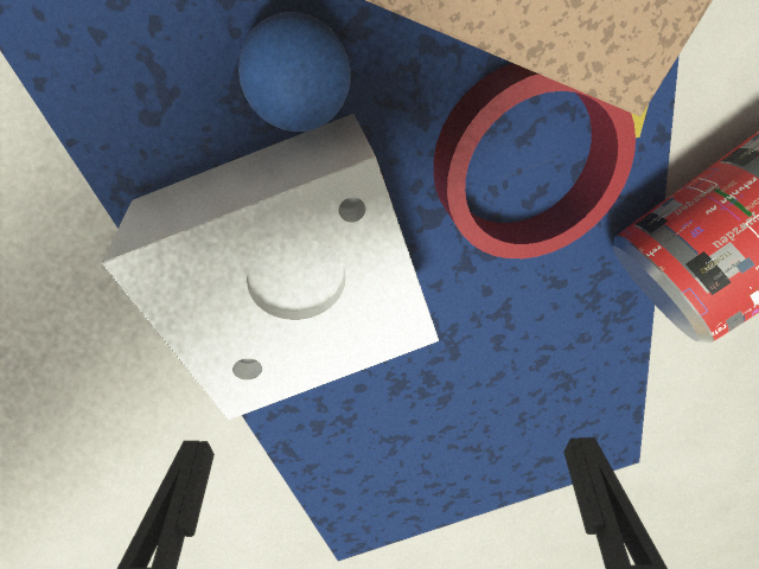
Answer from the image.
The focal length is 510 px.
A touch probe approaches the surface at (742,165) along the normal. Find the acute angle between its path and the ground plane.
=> 6 degrees.
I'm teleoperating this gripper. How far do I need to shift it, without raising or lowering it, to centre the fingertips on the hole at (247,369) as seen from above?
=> 3 in.
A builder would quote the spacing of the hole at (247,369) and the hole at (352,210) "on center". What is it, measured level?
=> 4 in.
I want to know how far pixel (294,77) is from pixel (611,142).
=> 6 in.
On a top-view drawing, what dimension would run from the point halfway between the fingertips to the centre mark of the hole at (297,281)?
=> 1 in.
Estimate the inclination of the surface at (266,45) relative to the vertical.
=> 40 degrees.
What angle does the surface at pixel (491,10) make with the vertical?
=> 90 degrees.
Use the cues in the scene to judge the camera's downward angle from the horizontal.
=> 54 degrees.
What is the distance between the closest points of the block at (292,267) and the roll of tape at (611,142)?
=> 1 in.
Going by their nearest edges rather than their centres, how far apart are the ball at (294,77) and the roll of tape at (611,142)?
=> 2 in.
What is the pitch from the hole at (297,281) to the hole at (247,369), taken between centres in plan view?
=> 2 in.
